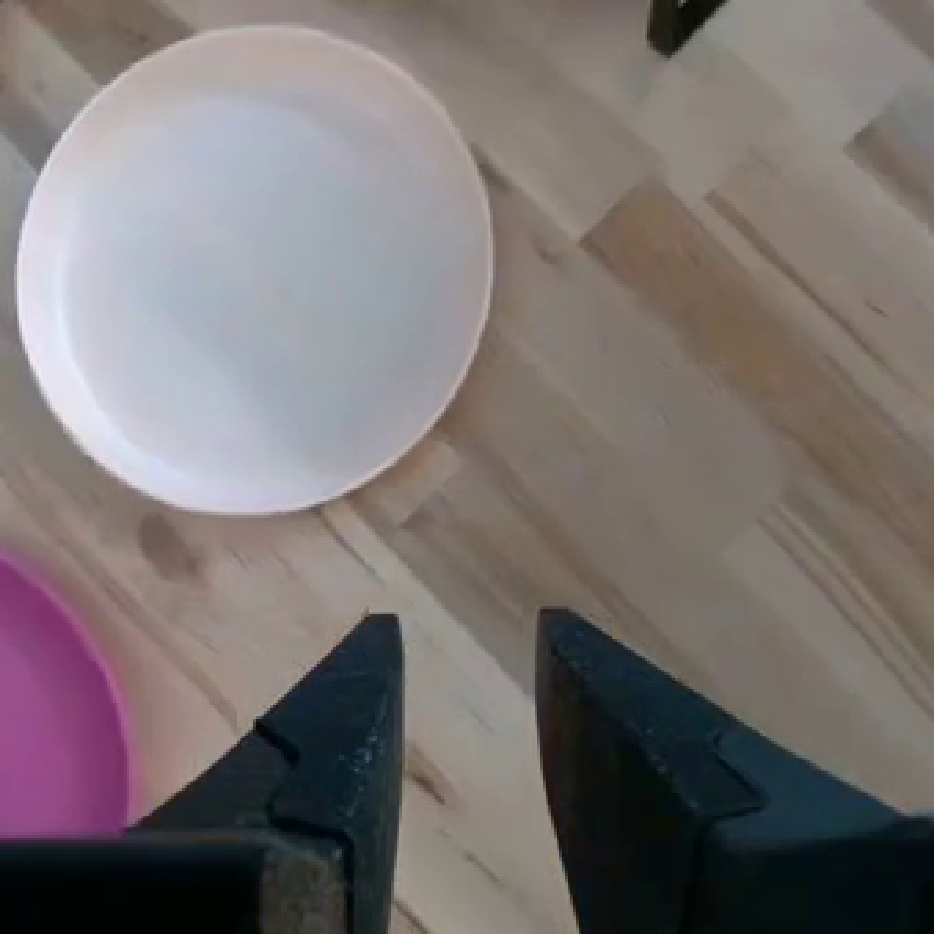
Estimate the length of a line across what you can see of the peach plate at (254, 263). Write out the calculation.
Actual size ≈ 18.9 cm
Opposite edges: (15, 270), (494, 270)
Apparent size = 494 - 15 = 479 px
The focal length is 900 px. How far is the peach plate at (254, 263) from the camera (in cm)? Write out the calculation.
Distance from the camera = focal length · actual size / apparent size = 900 · 18.9 / 479 = 35.5 cm
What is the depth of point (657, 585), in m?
0.33
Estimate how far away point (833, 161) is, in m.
0.33
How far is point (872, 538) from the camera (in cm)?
32.2
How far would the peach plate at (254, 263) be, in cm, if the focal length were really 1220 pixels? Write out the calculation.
Distance from the camera = focal length · actual size / apparent size = 1220 · 18.9 / 479 = 48.1 cm
